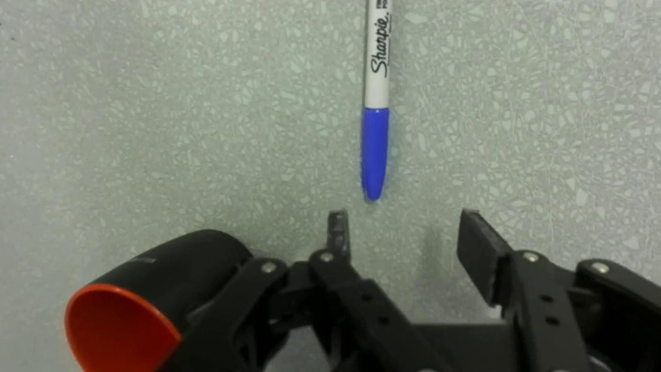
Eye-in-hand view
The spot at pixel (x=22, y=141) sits 0.30m from the camera.
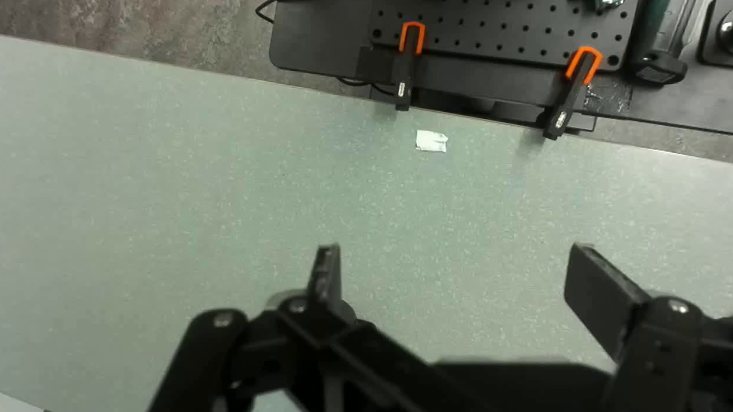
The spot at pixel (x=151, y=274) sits 0.69m from the camera.
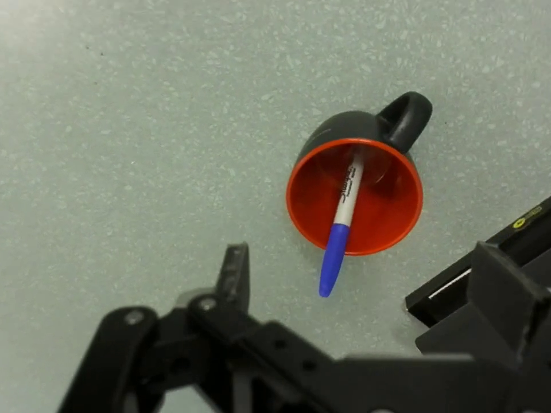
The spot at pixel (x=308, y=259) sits 0.42m from the camera.
